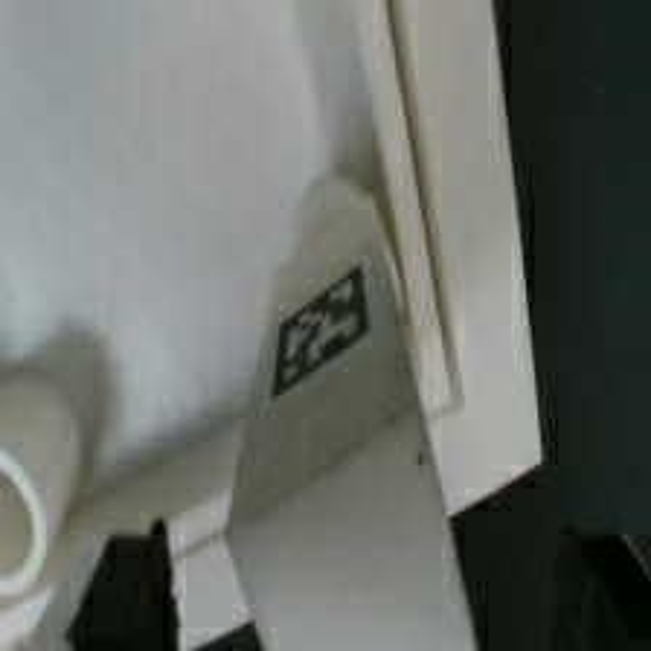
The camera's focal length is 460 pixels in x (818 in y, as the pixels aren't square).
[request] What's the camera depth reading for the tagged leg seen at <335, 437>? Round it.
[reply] 7 cm
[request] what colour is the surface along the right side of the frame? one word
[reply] Black
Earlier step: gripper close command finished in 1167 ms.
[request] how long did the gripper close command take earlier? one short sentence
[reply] The gripper close command took 1167 ms.
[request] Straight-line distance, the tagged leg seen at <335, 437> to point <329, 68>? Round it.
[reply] 9 cm
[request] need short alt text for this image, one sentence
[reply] Pale part with a printed marker beside the rim of a white panel.
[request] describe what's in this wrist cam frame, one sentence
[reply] A close-up of a pale block-like part with a square black-and-white marker, resting by the raised edge of a white panel, with a hollow round piece at the left and a dark surface at the right.
